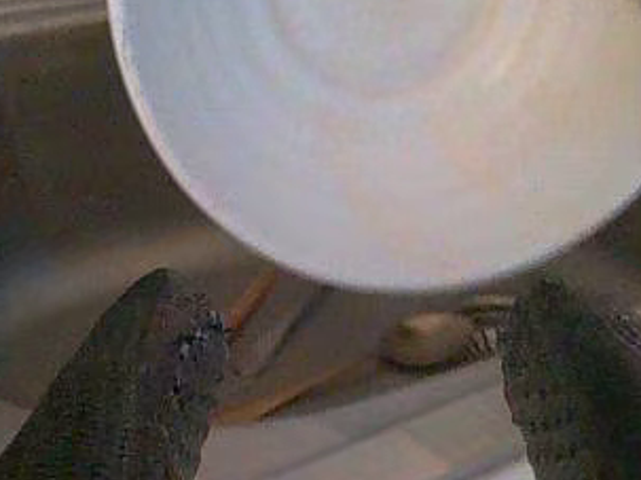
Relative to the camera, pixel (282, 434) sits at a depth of 19.3cm.
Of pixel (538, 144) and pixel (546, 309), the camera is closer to pixel (546, 309).
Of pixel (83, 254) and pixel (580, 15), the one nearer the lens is pixel (580, 15).
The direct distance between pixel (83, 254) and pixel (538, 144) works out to 34.2cm.
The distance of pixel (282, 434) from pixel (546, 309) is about 11.1cm.
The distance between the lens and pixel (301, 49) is 23.5cm.
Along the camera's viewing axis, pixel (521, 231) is 23.4cm out.
